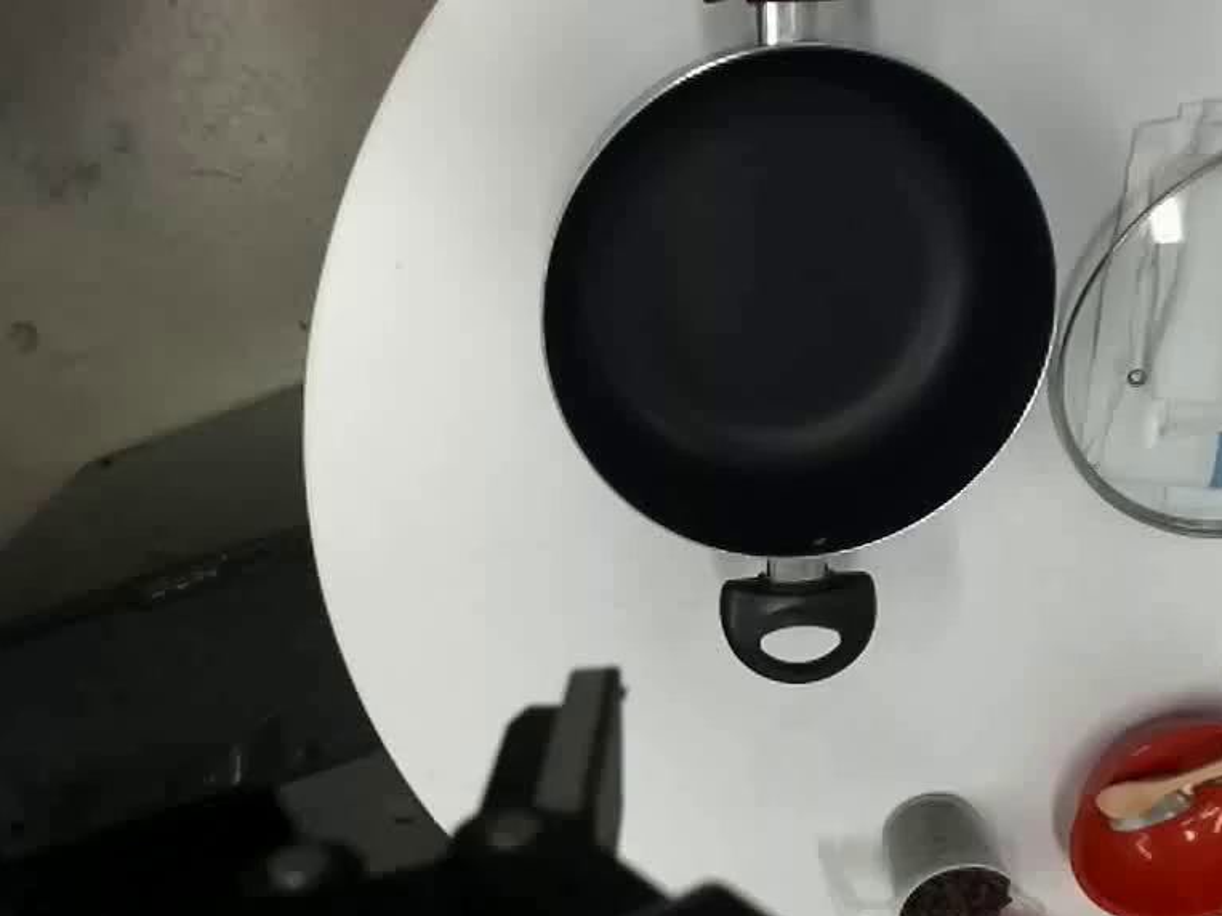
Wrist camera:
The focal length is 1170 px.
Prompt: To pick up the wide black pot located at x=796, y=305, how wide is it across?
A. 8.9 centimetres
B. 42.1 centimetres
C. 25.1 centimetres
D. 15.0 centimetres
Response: C. 25.1 centimetres

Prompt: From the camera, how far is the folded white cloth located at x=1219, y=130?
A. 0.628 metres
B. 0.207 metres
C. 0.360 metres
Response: A. 0.628 metres

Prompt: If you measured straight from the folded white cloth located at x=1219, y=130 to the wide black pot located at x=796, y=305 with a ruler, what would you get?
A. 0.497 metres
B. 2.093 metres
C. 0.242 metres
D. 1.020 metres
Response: C. 0.242 metres

